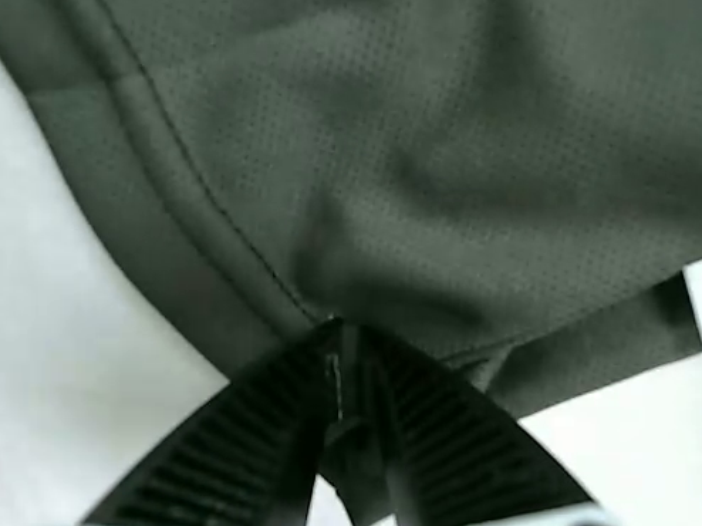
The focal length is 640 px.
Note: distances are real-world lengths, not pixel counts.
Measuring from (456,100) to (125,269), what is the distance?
0.218 ft

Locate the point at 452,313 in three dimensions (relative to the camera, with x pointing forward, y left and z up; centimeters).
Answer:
(11.5, -1.8, -0.9)

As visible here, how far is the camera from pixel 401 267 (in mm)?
111

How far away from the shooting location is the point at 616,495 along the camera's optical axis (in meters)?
0.130

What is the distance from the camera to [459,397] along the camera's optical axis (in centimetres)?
10.1

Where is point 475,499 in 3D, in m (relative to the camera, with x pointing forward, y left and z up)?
(0.083, -0.016, -0.031)

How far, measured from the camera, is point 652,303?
11.4 centimetres

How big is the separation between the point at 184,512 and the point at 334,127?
6.2 cm

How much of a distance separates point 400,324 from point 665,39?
0.065m

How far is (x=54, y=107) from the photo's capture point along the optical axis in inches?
4.38

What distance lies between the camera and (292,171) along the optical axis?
0.363ft

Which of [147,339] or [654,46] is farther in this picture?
[147,339]

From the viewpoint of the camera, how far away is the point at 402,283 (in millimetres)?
112

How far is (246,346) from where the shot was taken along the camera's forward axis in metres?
0.124

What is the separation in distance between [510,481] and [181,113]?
0.251ft

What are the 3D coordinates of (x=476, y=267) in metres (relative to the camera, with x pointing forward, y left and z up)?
(0.111, -0.022, -0.001)

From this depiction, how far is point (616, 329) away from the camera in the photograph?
4.58 inches

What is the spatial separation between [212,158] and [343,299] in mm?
34

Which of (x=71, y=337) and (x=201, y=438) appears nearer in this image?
(x=201, y=438)

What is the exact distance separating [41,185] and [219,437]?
5.6cm
